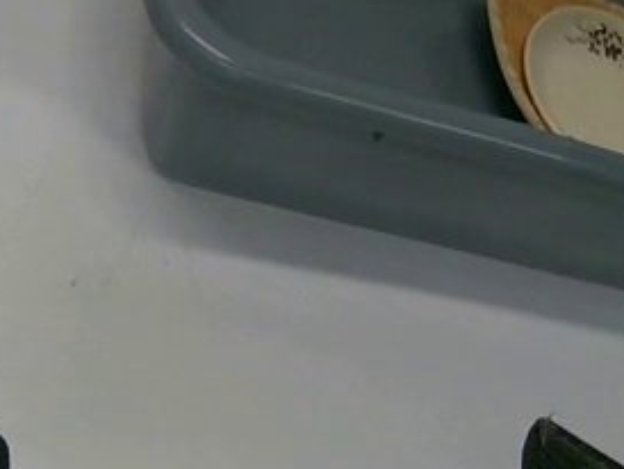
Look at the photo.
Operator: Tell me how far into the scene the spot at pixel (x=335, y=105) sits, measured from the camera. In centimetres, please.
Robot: 36.6 centimetres
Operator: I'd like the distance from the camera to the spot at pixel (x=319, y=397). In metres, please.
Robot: 0.466 metres
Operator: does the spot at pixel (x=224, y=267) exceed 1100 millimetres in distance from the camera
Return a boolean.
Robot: false
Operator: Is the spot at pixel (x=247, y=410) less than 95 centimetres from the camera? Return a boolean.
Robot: true
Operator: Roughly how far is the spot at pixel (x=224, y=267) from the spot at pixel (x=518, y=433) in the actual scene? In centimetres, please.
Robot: 19.5 centimetres
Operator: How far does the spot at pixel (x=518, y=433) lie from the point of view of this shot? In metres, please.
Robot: 0.510 metres
